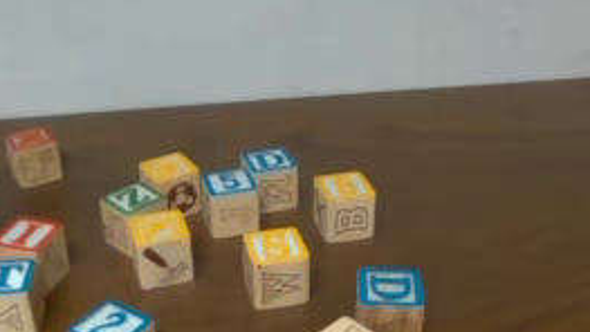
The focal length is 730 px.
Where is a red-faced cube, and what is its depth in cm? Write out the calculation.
Location: (32, 238)
Opposite edges: (7, 226), (68, 268)
Apparent size = sqrt((68 - 7)**2 + (268 - 226)**2) = 74 px
Physical size ~ 4.1 cm
Depth = focal length * physical size / apparent size = 730 * 4.1 / 74 = 40.4 cm
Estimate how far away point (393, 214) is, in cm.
46.5
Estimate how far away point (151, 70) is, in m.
0.605
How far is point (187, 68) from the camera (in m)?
0.607
